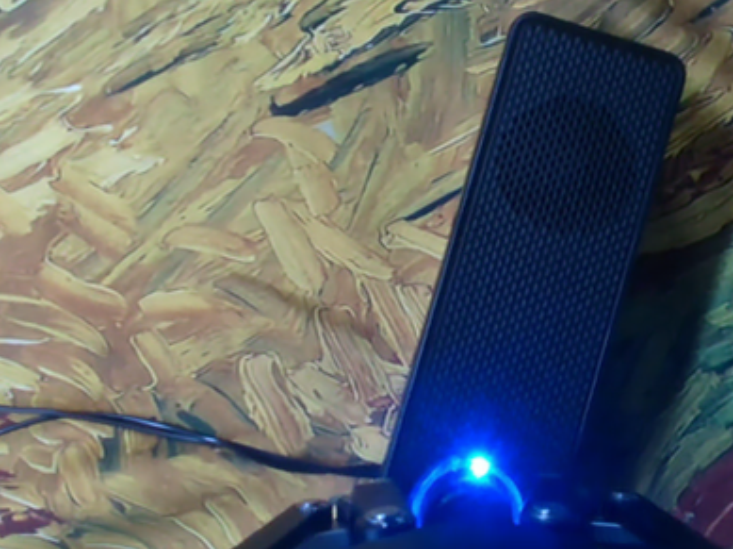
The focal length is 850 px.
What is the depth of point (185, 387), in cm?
31.6
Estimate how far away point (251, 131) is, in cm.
31.9
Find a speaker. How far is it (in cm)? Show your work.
Position in the image: (586, 87)
Edges: (481, 455), (603, 34)
Apparent span = sqrt((603 - 481)^2 + (455 - 34)^2) = 438 px
True span: about 13.6 cm
Depth = focal length * true span / apparent span = 850 * 13.6 / 438 = 26.4 cm
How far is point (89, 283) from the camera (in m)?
0.317
